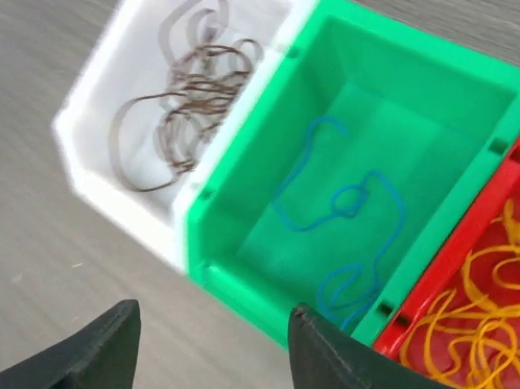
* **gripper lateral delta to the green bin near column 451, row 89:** right by 12.3 cm
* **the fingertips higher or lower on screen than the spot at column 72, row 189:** lower
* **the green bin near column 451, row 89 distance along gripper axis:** 13.2 cm
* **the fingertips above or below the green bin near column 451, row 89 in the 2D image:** below
